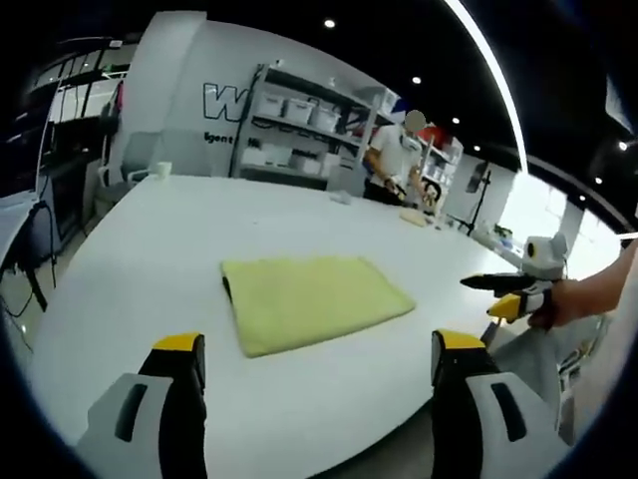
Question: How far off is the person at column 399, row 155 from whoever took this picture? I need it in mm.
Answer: Close to 1577 millimetres.

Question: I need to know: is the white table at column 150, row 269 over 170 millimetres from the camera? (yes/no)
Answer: yes

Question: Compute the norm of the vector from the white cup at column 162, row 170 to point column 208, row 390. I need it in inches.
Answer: Best guess: 35.9 inches.

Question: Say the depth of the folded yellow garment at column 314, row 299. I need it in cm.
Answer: It's 36.8 centimetres away.

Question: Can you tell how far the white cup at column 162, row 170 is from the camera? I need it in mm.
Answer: 694 millimetres from the camera.

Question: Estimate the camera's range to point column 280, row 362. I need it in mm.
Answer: 234 millimetres, roughly.

